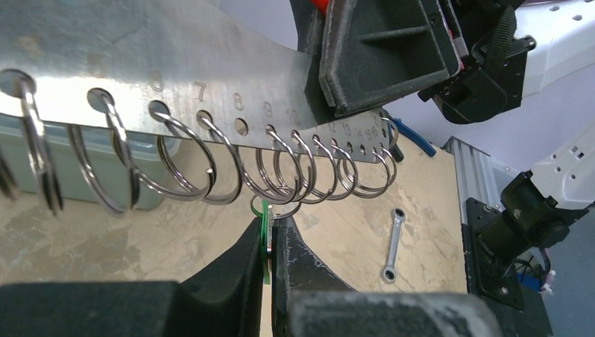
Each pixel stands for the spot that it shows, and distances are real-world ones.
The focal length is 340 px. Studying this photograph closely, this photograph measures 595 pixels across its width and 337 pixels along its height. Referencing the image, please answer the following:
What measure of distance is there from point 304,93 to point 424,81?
63 mm

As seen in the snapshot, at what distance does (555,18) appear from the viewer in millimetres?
256

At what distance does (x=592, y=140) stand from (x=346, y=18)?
0.433 m

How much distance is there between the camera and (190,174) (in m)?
0.445

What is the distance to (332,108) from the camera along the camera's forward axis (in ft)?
0.370

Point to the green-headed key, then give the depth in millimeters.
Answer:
[262, 224], 129 millimeters

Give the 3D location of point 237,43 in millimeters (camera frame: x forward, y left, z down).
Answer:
(81, 15, -30)

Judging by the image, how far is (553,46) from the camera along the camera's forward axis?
0.255 meters

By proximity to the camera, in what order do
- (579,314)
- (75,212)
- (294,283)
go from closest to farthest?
1. (294,283)
2. (75,212)
3. (579,314)

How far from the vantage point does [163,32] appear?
0.065 meters

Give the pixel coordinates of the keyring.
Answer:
(227, 145)

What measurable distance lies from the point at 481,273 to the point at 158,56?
55.6 cm

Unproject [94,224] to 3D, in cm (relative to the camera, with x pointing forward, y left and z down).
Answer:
(35.5, 21.9, 6.1)

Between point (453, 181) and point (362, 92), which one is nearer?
point (362, 92)

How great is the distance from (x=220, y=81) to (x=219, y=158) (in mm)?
421

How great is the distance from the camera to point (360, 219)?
50.1 cm

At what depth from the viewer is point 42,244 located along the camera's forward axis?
1.060 feet

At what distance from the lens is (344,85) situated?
0.103 meters

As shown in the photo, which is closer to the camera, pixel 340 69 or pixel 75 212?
pixel 340 69
